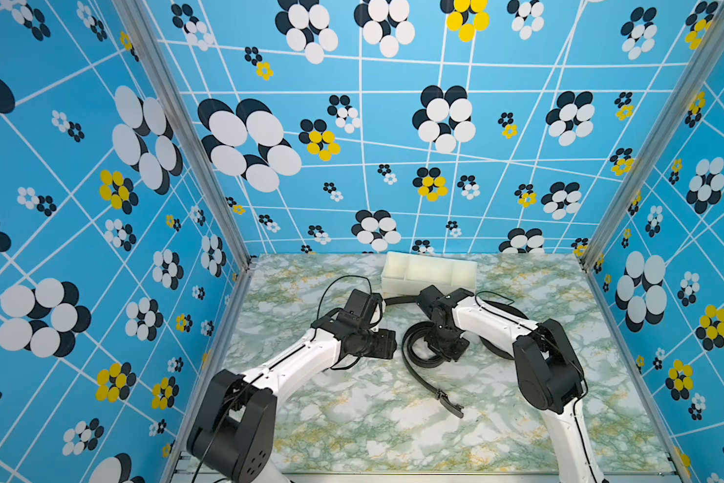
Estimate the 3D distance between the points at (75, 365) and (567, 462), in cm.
86.7
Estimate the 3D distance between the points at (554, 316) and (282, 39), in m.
0.998
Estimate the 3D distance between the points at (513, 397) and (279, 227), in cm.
86.6
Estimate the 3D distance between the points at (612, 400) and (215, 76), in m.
1.237
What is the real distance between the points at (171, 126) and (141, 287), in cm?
40.3
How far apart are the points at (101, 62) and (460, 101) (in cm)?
73.1
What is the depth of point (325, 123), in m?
0.914
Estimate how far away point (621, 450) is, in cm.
84.0
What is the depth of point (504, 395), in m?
0.927
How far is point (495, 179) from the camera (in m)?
1.039
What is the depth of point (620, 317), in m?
1.106
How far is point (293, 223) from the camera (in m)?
1.164
